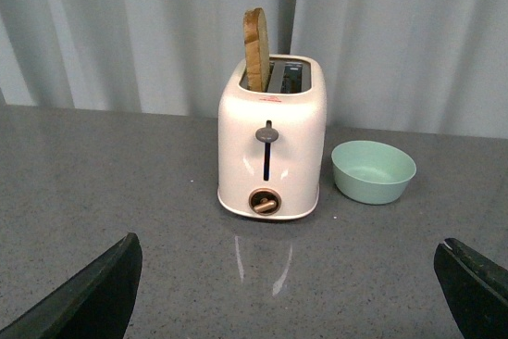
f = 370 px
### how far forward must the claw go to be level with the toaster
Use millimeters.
279 mm

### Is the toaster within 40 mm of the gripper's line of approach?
No

